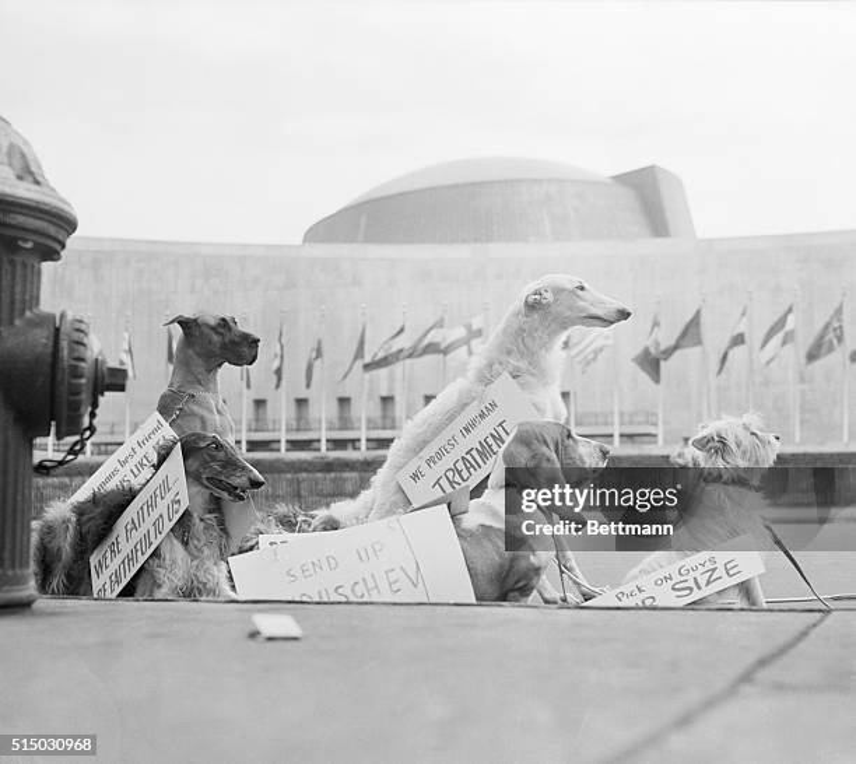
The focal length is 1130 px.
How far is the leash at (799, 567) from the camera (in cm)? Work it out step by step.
Endpoints: (763, 523), (829, 611)
Physical size ≈ 31.2 cm
Size in pixels = √((829 − 763)² + (611 − 523)²) = 110 px
Depth = focal length × physical size / size in pixels = 1130 × 31.2 / 110 = 320.5 cm
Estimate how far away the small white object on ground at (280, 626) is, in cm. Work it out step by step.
Endpoints: (252, 626), (300, 626)
Physical size ≈ 7.5 cm
Size in pixels = 300 − 252 = 48 px
Depth = focal length × physical size / size in pixels = 1130 × 7.5 / 48 = 176.6 cm
